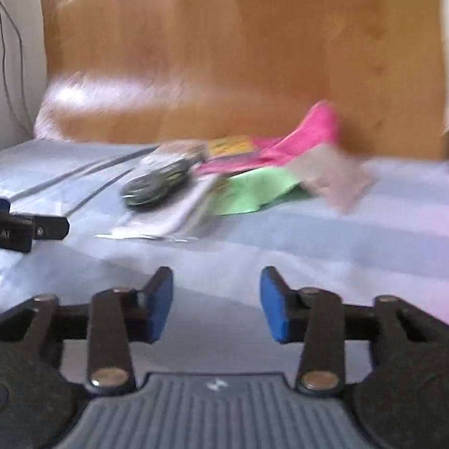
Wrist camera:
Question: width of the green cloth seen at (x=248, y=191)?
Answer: Roughly 3.8 cm.

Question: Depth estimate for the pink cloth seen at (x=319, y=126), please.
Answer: Estimated at 44.1 cm.

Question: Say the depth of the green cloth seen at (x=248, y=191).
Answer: Roughly 32.7 cm from the viewpoint.

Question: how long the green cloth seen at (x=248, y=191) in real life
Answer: 7.8 cm, roughly.

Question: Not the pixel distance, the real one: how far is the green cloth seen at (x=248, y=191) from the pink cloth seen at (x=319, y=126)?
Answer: Close to 17.6 cm.

